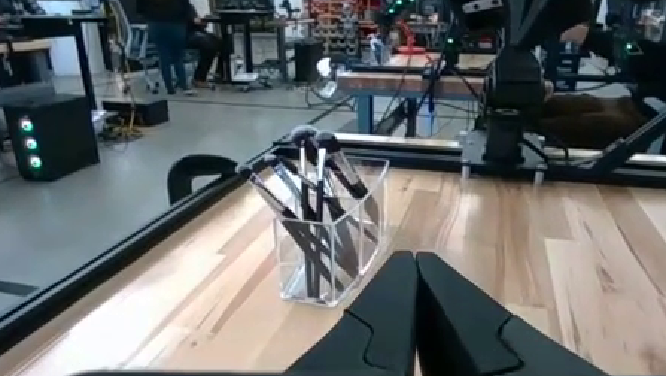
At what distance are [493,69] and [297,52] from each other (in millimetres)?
4530

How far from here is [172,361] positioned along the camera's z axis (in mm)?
357

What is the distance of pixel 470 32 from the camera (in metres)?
0.47

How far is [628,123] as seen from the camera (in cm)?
187.1

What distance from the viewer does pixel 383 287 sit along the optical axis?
0.277ft

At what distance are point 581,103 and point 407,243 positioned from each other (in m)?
1.82

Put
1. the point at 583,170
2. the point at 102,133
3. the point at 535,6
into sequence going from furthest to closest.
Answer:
the point at 102,133 > the point at 583,170 > the point at 535,6

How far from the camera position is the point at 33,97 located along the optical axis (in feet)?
10.46

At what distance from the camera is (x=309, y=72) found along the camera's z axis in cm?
512.9

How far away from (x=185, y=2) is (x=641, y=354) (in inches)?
177.50

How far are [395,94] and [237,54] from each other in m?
3.92

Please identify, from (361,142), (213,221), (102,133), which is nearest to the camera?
(213,221)

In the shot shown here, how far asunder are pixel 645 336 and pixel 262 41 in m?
5.34

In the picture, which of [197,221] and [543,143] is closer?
[197,221]

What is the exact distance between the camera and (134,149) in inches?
145.19

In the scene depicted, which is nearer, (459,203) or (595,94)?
(459,203)

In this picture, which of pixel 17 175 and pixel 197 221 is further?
pixel 17 175

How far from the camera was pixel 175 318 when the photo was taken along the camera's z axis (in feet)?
1.33

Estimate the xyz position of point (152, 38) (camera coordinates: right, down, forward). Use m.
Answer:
(-1.516, -1.268, 4.242)

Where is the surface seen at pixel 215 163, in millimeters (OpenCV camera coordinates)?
(-160, -34, 682)

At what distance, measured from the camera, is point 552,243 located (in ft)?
1.65

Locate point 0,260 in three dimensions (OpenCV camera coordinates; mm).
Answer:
(-1455, 319, 2244)

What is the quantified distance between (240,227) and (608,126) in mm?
1847
